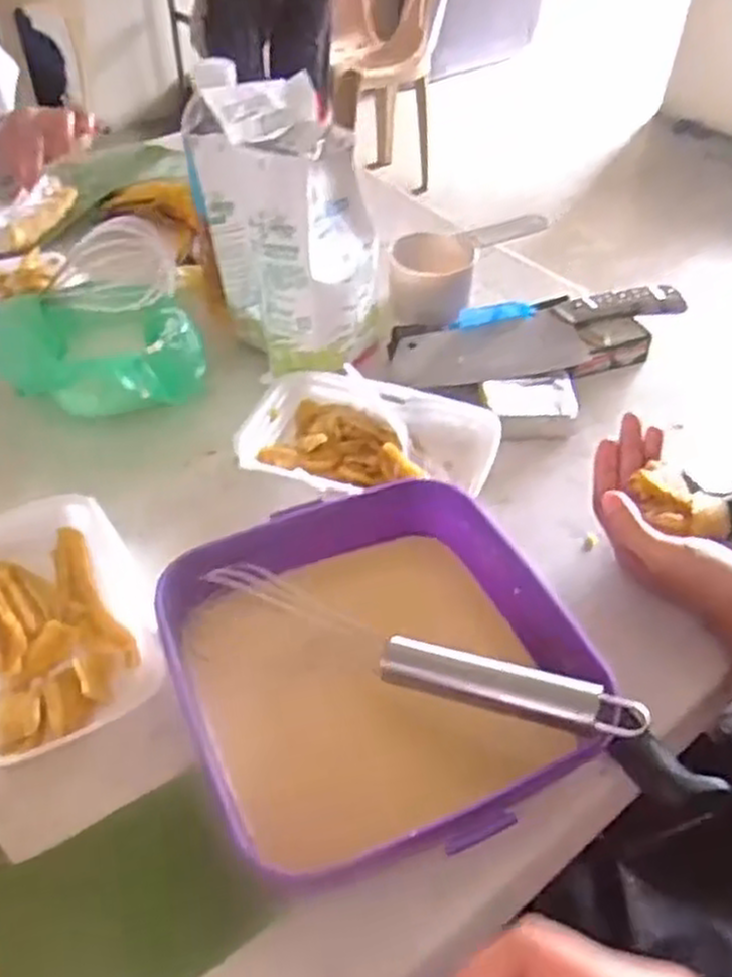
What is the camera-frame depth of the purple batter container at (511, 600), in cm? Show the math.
Opposite edges: (206, 773), (580, 628)
Physical size parallel to the image plane ≈ 23.0 cm
Apparent size = √((580 − 206)² + (773 − 628)²) = 401 px
Focal length ≈ 780 px
Depth = focal length × physical size / apparent size = 780 × 23.0 / 401 = 44.7 cm
